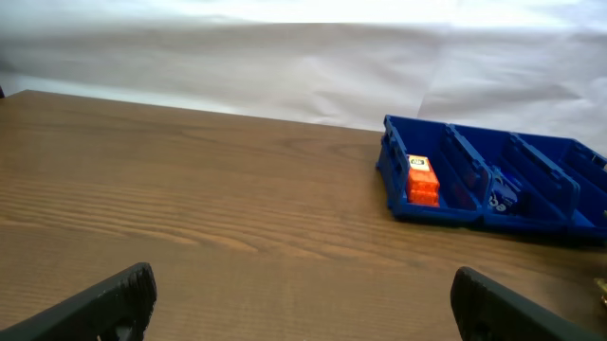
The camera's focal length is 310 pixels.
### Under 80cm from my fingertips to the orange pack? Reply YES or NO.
YES.

